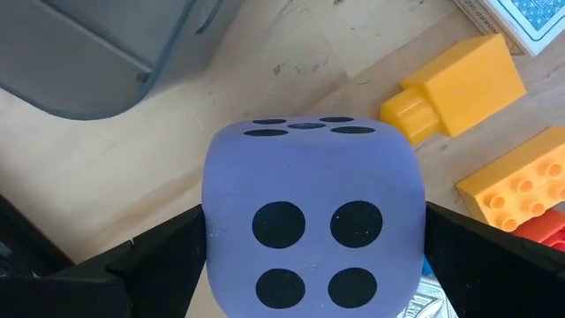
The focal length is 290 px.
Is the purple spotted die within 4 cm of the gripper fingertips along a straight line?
Yes.
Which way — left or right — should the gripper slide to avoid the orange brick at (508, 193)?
left
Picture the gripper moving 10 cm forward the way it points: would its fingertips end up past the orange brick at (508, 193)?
Yes.
